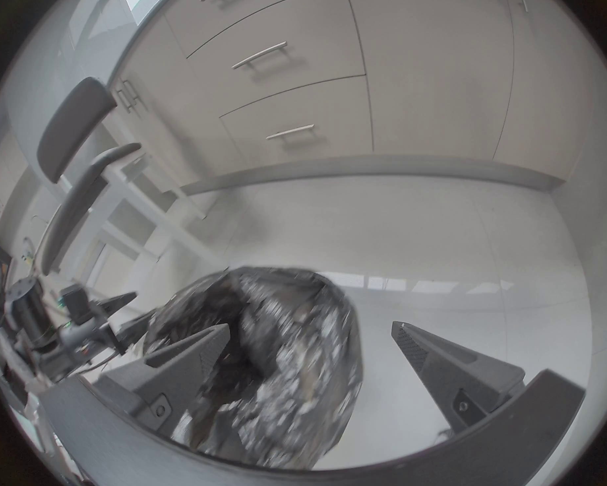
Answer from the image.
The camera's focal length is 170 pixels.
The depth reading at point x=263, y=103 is 15 inches.
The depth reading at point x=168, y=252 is 27 inches.
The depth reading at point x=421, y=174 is 19 inches.
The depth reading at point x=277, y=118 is 16 inches.
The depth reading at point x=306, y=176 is 26 inches.
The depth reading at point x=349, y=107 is 14 inches.
